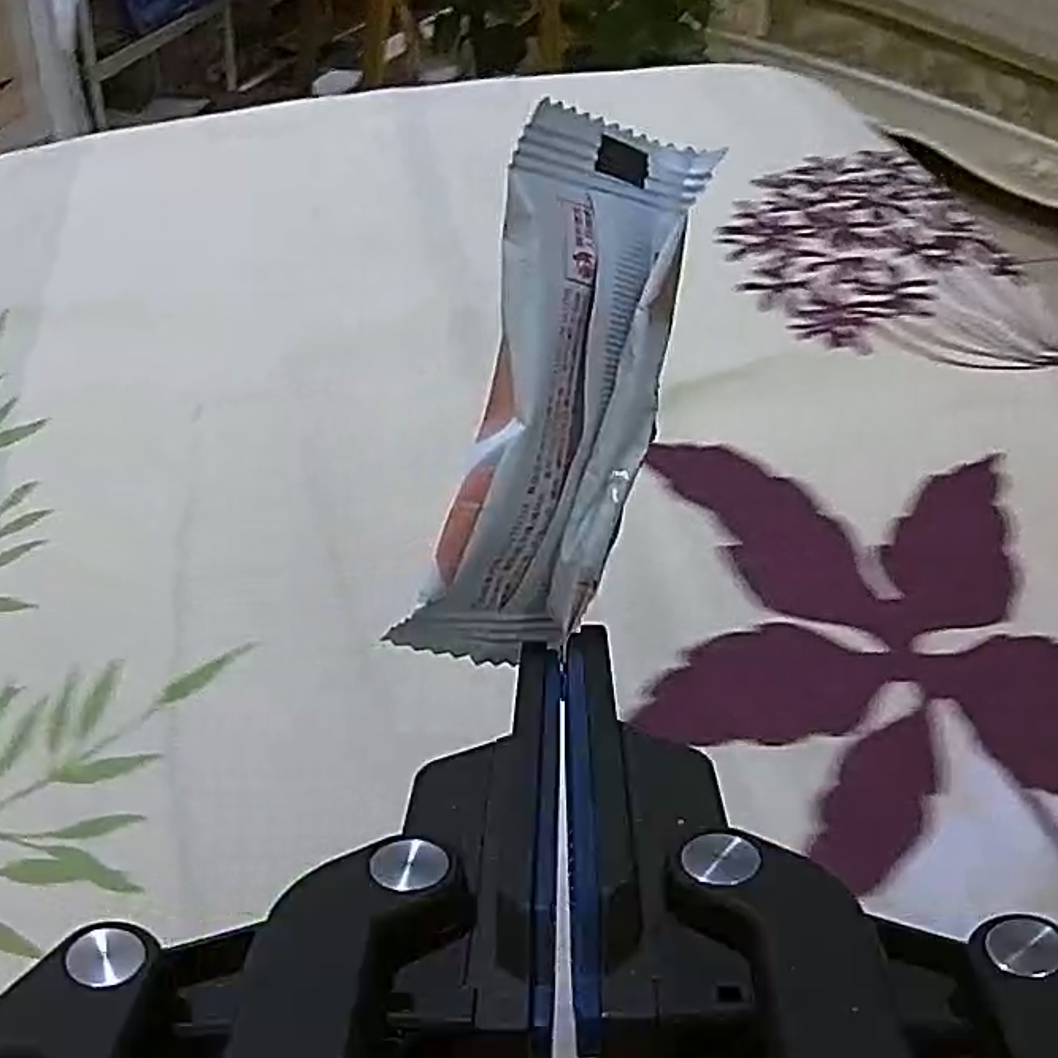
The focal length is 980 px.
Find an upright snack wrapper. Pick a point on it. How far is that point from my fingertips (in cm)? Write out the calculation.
Where the fingertips would meet: pixel (557, 684), depth ≈ 13.1 cm
Upright snack wrapper: pixel (575, 397), depth ≈ 11.2 cm
Forward = object depth - fingertip depth = 11.2 - 13.1 = -1.9 cm
Right of the fingertips ≈ 0.2 cm
Down from the fingertips ≈ -3.9 cm
Distance = √(forward² + right² + down²) = √((-1.9)² + 0.2² + (-3.9)²) = 4.3 cm
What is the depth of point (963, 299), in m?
0.29
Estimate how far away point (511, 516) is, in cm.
11.3
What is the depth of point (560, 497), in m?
0.11
